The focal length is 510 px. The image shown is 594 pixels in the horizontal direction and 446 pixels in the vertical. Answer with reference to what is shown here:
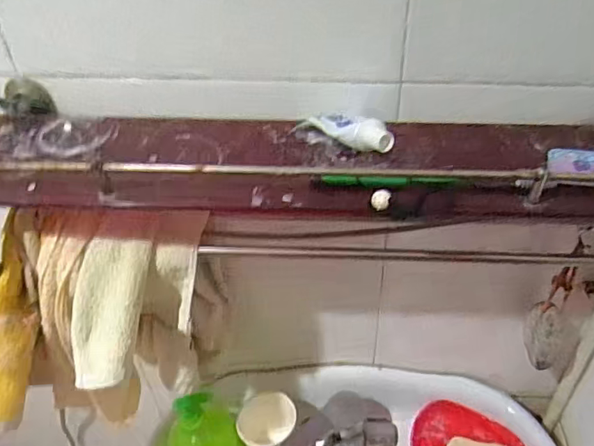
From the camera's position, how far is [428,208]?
37.0 cm

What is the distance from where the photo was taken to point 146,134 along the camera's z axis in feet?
1.439

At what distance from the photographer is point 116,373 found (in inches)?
17.47

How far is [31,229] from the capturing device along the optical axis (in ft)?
1.433

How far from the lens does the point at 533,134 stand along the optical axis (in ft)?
1.361

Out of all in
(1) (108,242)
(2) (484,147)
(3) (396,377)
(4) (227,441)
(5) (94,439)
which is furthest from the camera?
(5) (94,439)

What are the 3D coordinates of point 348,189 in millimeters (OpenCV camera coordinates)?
(39, -26, 380)

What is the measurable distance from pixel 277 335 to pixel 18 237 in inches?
13.93

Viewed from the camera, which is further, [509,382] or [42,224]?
[509,382]

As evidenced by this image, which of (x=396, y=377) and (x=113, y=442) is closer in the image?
(x=396, y=377)

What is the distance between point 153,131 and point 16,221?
0.130m

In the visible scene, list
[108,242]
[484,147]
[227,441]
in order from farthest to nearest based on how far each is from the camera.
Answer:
[227,441] > [108,242] > [484,147]

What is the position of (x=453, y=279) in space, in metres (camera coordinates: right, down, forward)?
(0.247, 0.088, 0.792)

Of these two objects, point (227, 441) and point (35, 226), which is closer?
point (35, 226)

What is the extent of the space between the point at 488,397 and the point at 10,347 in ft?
1.898

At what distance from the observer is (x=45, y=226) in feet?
1.444

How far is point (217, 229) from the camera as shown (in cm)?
47.0

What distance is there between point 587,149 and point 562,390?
17.03 inches

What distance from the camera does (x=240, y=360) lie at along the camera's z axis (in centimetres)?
67.3

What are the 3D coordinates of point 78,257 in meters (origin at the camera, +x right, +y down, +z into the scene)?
(-0.181, 0.028, 0.445)

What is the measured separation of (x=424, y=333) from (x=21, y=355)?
0.590 meters

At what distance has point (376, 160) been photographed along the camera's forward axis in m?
0.401

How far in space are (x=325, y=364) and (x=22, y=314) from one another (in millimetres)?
399
